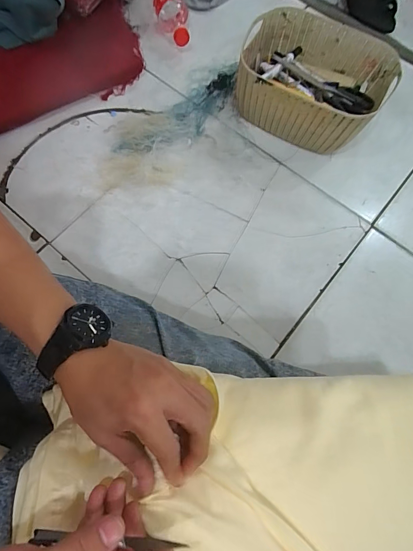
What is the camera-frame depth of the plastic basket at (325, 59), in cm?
61.0
